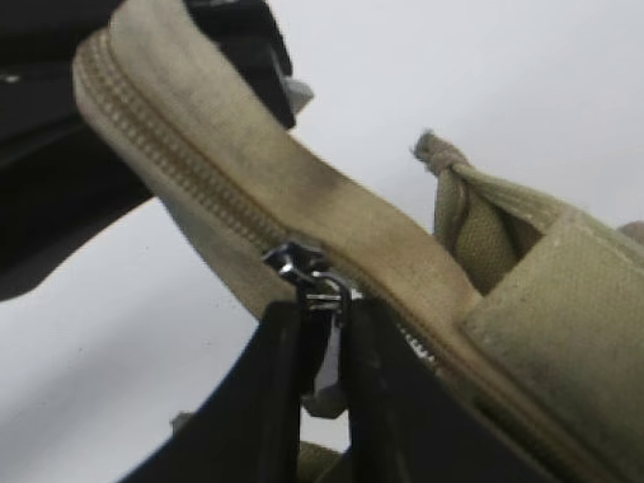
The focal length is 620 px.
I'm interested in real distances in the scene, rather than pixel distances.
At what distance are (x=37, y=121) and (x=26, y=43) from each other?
1.7 cm

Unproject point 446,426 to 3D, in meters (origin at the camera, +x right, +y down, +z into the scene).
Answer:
(0.015, 0.023, 0.078)

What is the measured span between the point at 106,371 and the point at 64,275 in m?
0.085

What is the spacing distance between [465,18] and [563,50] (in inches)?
2.71

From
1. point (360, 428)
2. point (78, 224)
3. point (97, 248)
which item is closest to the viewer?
point (360, 428)

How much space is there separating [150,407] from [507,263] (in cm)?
27.5

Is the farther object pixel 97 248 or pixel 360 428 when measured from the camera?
pixel 97 248

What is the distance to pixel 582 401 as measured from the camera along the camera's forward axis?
0.116 metres

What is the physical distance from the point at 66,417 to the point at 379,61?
0.294m

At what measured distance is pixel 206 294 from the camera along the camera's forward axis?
1.240ft

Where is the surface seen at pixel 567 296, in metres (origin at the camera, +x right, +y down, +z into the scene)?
(0.048, 0.011, 0.121)

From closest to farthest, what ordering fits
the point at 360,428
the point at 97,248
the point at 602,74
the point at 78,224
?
1. the point at 360,428
2. the point at 78,224
3. the point at 602,74
4. the point at 97,248

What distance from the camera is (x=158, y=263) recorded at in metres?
0.402

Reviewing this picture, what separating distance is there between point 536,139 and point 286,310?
27.1cm

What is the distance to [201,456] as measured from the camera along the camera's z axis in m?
0.072

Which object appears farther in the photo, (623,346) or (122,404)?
(122,404)

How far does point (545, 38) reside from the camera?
0.368m

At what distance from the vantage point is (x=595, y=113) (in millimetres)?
336

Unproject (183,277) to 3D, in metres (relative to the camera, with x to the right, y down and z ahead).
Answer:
(-0.086, 0.022, 0.390)

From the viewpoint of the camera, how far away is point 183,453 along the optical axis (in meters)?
0.073

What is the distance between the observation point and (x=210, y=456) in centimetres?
7.2

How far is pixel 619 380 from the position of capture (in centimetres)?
11.5
